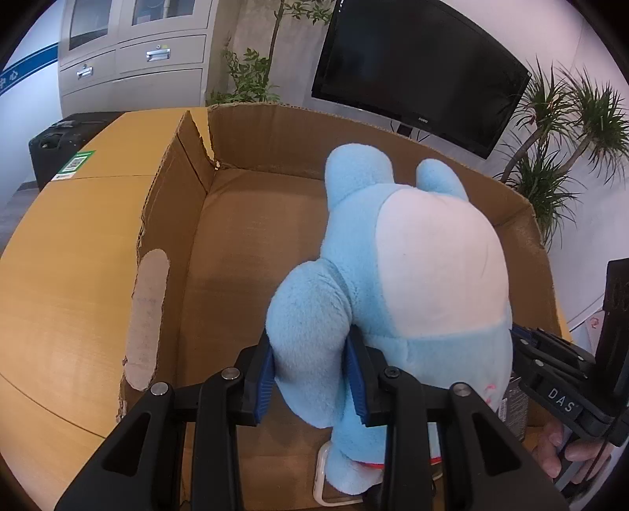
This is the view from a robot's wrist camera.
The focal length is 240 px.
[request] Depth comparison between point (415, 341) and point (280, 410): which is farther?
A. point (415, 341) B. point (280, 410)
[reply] B
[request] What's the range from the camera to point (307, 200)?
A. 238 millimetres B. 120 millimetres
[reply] A
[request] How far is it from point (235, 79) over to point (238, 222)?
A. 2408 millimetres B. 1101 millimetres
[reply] B
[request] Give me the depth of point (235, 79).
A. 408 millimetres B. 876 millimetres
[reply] B
